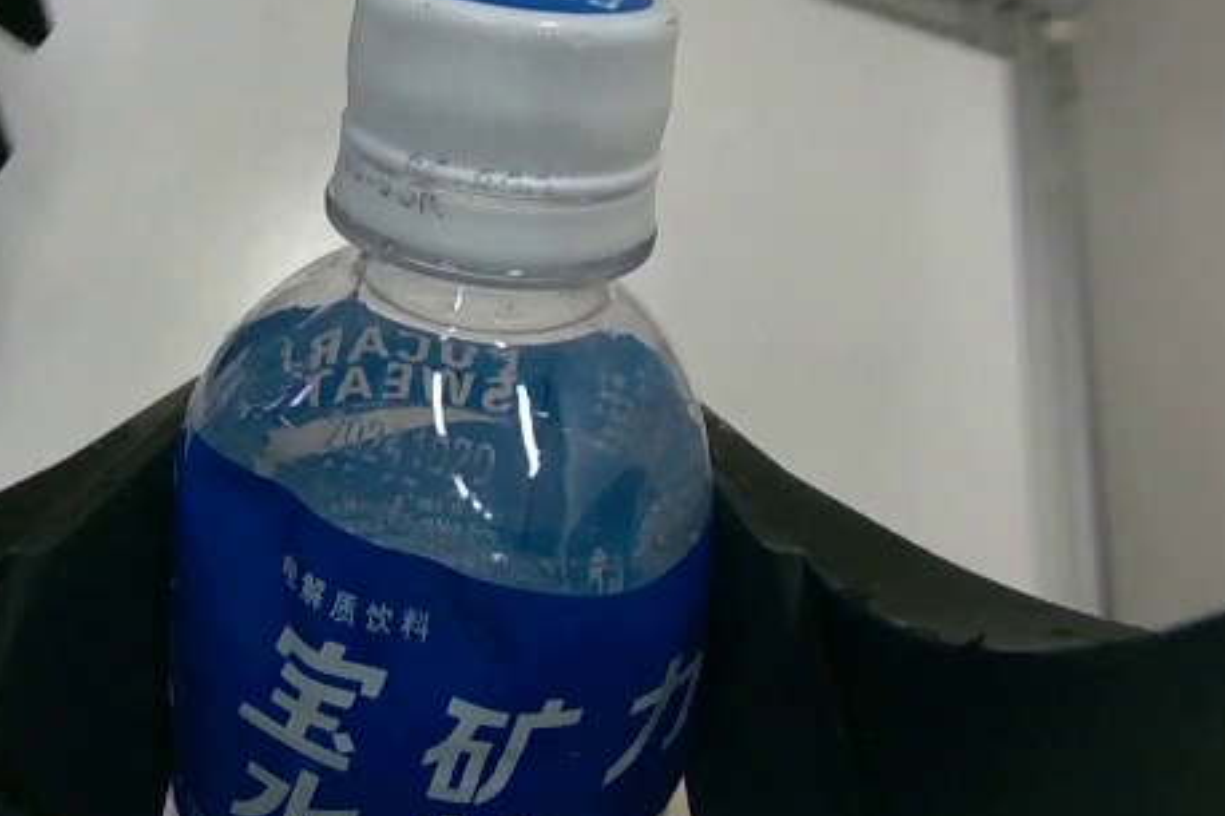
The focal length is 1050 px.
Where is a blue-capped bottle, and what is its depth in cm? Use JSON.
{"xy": [448, 490], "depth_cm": 9.6}
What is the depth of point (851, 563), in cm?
8.3
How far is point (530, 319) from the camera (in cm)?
10.6
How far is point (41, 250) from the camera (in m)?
0.51
